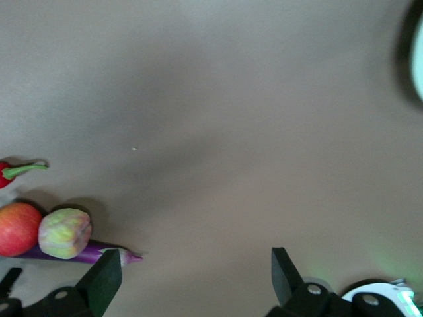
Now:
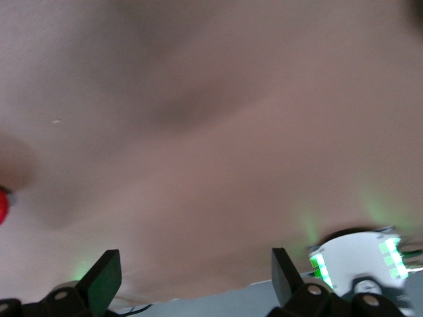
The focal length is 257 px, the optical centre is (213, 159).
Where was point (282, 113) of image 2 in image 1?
[314, 152]
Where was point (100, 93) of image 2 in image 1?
[179, 126]
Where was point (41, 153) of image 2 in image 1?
[108, 179]
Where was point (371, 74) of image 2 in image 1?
[377, 124]
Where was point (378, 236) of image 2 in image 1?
[393, 287]
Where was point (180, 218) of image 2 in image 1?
[210, 260]
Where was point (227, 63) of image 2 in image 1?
[279, 110]
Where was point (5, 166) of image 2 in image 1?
[69, 191]
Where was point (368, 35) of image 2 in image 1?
[374, 97]
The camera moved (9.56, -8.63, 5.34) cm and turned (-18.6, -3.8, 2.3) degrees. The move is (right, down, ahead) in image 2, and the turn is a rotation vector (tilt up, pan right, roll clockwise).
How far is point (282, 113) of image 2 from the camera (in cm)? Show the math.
Same point in image 1: (314, 152)
Lens distortion: small
Without the rotation = (314, 152) rotated by (18.6, 3.8, -2.3) degrees = (340, 58)
Shift in x = 340 - 282 = 58 px
Pixels from centre = 340 - 213 = 127 px
Depth = (focal length × move right - pixels from centre × move ahead) / shift = (257 × 9.56 - 127 × 5.34) / 58 = (2456.92 - 678.18) / 58 = 1778.74 / 58 = 30.7 cm
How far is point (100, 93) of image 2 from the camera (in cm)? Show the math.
Same point in image 1: (179, 126)
Lens distortion: small
Without the rotation = (179, 126) rotated by (18.6, 3.8, -2.3) degrees = (191, 36)
Shift in x = 191 - 100 = 91 px
Pixels from centre = 191 - 213 = -22 px
Depth = (focal length × move right - pixels from centre × move ahead) / shift = (257 × 9.56 - (-22) × 5.34) / 91 = (2456.92 - (-117.48)) / 91 = 2574.4 / 91 = 28.3 cm
